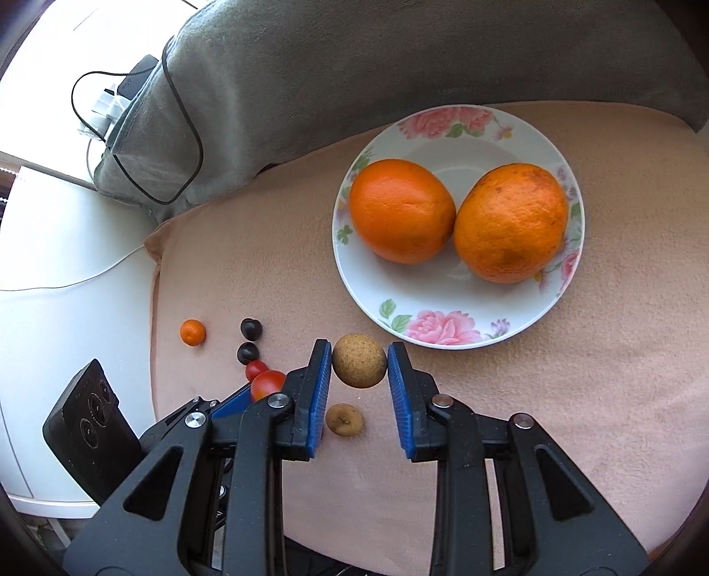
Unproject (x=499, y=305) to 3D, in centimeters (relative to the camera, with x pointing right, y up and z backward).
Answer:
(8.7, -1.6, -15.0)

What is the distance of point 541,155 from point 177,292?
0.50 meters

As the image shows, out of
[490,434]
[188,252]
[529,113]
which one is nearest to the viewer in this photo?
[490,434]

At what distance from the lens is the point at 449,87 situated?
0.537ft

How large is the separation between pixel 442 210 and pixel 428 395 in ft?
0.34

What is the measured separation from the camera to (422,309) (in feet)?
0.57

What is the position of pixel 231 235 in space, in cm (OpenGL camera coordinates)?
(-16.1, 5.6, -32.4)

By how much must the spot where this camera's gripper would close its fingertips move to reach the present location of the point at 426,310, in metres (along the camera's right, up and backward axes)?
(0.045, 0.016, -0.045)

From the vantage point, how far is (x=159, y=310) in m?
0.42

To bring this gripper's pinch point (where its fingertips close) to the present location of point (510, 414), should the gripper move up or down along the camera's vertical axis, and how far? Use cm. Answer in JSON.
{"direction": "down", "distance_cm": 5.4}

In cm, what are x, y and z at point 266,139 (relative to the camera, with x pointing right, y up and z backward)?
(-7.9, 12.4, -21.0)

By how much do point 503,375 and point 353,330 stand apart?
0.396ft

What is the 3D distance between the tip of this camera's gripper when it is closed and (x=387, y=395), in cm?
8.5

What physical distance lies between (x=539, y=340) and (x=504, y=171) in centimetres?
10.9

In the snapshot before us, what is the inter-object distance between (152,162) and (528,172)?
0.35 metres

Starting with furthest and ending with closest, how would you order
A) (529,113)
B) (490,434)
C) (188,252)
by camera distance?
(188,252)
(529,113)
(490,434)

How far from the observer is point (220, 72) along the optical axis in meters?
0.14

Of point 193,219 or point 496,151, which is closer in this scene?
point 496,151

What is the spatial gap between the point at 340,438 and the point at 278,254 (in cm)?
18.9

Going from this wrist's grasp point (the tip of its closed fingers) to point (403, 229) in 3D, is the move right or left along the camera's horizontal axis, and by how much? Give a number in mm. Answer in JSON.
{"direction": "right", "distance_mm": 26}

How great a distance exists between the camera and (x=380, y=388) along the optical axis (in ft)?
0.65

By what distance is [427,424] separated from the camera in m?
0.07

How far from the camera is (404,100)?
18.3cm

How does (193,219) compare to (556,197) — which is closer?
(556,197)

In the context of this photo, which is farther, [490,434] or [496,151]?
[496,151]

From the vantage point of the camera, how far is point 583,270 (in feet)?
0.45

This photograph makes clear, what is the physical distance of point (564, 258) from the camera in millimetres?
127
